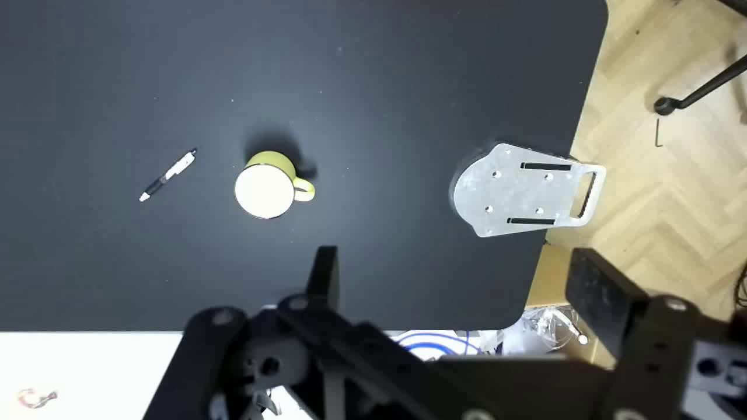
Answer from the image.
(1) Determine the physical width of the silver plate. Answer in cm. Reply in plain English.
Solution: Close to 16.0cm.
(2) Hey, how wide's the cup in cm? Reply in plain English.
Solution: Approximately 10.6cm.
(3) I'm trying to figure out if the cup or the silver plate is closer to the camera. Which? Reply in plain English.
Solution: Pretty sure it's the cup.
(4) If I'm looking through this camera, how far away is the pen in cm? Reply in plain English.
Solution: Close to 73.4cm.
